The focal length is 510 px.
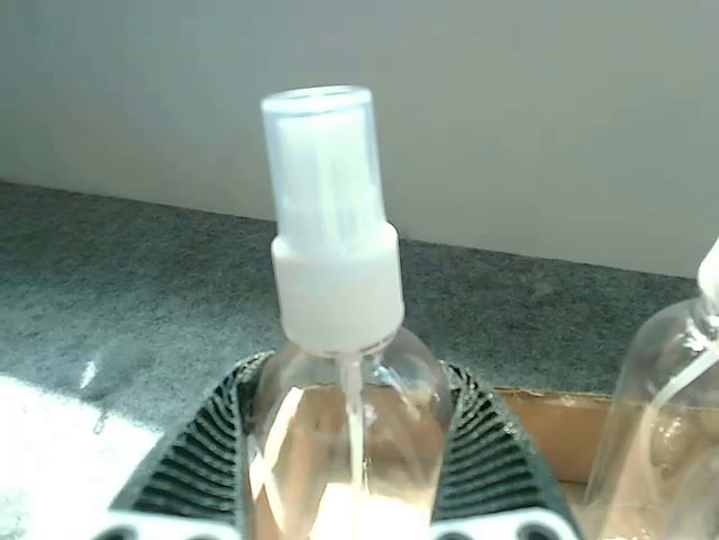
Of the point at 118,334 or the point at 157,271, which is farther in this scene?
the point at 157,271

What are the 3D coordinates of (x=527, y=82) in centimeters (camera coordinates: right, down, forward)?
(8.1, -9.8, 26.5)

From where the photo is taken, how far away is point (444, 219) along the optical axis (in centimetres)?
33.4

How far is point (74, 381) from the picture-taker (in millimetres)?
255

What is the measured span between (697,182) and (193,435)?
0.884ft

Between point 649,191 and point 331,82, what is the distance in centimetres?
19.2

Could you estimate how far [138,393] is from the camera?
244mm

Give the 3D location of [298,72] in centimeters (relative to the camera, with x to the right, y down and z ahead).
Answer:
(-4.6, -12.3, 31.7)

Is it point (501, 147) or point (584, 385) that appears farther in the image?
point (501, 147)

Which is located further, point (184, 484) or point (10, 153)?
point (10, 153)

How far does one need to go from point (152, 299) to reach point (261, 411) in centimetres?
23.0

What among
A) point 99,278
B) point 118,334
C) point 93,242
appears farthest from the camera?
point 93,242

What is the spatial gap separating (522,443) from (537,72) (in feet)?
0.727

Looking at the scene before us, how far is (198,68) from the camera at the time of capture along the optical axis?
0.338m

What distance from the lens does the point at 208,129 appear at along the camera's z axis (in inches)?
14.26

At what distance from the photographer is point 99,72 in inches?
14.47

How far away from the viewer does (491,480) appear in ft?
0.282

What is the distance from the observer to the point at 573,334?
0.830 feet

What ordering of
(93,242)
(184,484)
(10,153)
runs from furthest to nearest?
(10,153) → (93,242) → (184,484)

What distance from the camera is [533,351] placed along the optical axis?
24.6 cm

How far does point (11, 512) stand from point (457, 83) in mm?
286

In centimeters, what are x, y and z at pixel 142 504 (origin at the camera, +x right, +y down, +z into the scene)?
(-3.4, 3.5, 7.6)

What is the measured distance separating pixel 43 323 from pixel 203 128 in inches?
6.45
